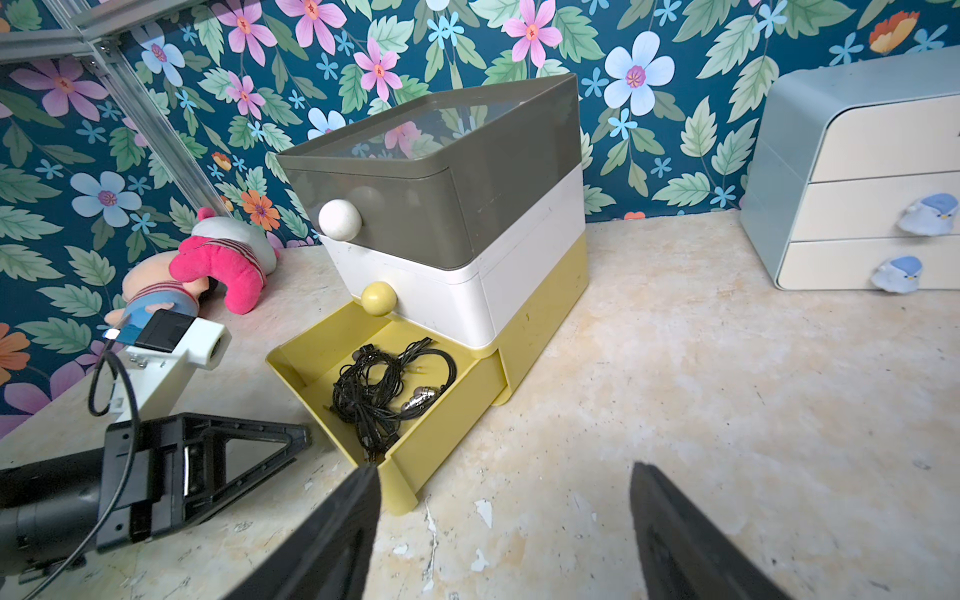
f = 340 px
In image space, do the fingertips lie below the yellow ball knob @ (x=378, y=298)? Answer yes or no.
Yes.
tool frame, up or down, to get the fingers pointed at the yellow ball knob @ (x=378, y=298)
Down.
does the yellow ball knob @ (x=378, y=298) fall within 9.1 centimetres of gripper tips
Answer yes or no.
No.
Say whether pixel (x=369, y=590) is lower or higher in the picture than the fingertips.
Lower.
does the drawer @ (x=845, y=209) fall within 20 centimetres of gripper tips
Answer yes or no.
No.
